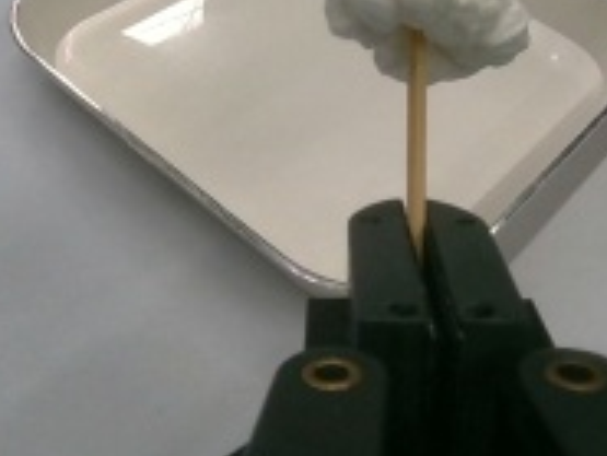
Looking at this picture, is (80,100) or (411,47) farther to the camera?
(80,100)

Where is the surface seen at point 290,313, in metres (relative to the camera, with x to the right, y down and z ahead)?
(-0.003, 0.020, 0.169)

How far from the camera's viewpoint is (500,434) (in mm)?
75

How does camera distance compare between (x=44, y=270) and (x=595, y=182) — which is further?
(x=595, y=182)

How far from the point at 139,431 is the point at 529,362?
103 millimetres

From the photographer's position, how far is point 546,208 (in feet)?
0.637

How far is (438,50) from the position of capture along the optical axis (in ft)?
0.354

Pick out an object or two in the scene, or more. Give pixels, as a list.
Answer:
- wooden skewer [415, 103]

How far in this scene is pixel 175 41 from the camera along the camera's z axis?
22.3 centimetres

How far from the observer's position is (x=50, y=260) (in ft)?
0.572

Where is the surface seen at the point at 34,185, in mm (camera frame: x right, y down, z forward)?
(-70, -11, 188)

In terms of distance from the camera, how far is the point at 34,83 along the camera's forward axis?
211 millimetres

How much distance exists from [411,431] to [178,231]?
0.378ft

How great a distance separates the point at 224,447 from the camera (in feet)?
0.491

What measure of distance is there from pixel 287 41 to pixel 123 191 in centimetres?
7.6

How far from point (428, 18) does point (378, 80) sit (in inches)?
4.84

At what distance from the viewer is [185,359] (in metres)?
0.161

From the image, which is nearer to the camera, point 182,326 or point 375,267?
point 375,267
